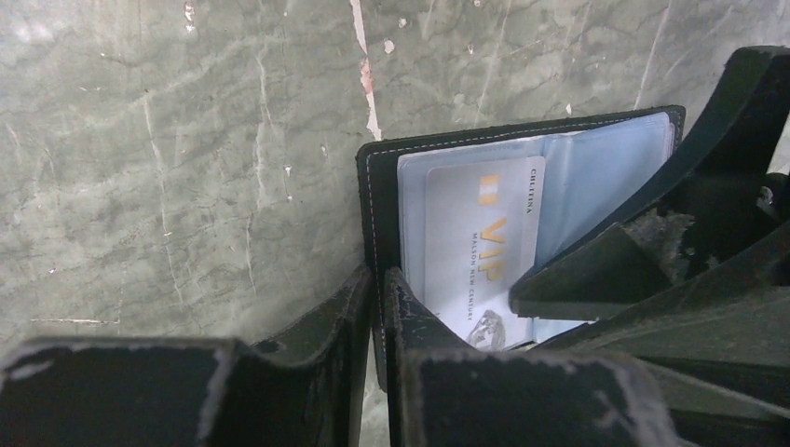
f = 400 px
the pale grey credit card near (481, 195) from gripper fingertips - 48 millimeters
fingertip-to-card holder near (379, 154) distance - 44 millimeters
